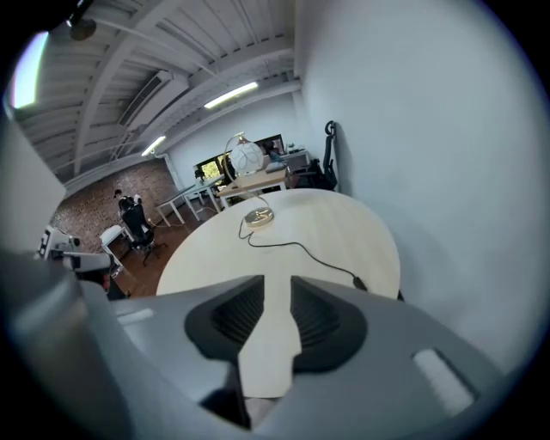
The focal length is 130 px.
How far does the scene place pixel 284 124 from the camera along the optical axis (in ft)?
10.44

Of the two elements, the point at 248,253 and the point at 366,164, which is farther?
the point at 366,164

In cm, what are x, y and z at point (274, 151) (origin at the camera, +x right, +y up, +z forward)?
(-3.6, 125.3, 242.2)

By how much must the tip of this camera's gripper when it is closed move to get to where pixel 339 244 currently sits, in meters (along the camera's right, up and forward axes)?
(0.203, -0.039, 0.273)

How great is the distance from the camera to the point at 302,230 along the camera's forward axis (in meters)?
0.49

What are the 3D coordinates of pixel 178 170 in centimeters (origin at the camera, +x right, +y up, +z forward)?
(-382.9, 173.9, 423.8)

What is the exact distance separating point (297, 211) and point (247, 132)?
3798 mm

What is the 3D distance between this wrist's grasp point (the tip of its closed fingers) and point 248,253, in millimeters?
378

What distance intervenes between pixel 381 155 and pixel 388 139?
129mm

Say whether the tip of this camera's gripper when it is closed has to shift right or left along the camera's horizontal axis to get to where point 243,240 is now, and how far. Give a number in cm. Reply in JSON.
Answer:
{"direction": "left", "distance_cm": 13.3}

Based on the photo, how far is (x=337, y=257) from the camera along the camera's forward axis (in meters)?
0.34

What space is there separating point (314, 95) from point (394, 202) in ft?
6.85

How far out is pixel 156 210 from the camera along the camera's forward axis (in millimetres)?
3709

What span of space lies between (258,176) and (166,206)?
15.028 feet

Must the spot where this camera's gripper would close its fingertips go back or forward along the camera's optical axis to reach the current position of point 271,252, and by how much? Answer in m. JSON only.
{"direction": "forward", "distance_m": 0.331}

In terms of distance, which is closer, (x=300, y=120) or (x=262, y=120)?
(x=300, y=120)

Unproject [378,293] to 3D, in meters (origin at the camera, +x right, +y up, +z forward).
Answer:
(0.227, -0.174, 0.219)

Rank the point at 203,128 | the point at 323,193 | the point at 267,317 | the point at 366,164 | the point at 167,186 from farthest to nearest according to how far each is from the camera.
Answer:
1. the point at 167,186
2. the point at 203,128
3. the point at 366,164
4. the point at 323,193
5. the point at 267,317

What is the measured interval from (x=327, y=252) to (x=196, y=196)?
18.236ft

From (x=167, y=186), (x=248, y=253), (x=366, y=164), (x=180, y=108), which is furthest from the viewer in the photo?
(x=167, y=186)

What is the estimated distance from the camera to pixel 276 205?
73.9 cm

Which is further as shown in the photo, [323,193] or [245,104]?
[245,104]

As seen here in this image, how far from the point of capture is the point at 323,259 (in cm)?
35.4

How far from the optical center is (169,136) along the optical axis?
10.331 ft

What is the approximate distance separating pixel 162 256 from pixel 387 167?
10.777ft

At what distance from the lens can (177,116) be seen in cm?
265.5

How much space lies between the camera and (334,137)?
1.44 m
